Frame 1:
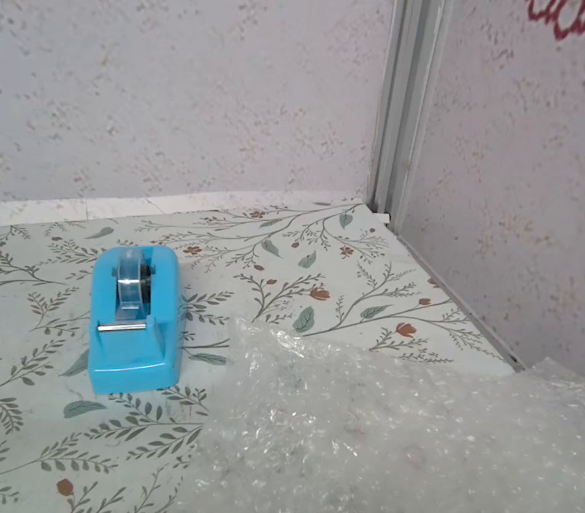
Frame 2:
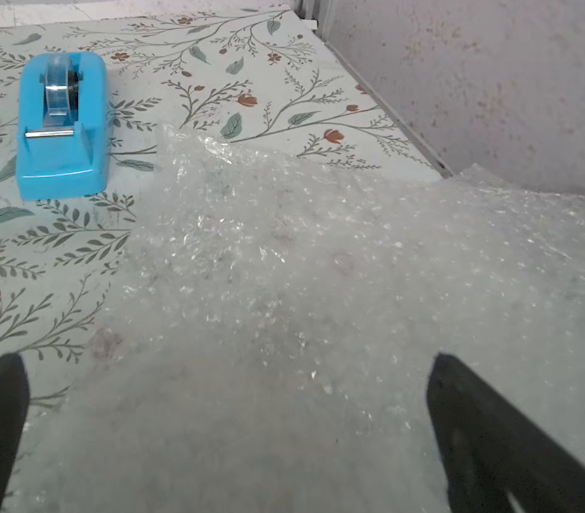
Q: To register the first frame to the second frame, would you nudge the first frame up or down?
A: up
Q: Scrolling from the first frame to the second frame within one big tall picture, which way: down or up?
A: down
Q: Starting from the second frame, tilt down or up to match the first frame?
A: up
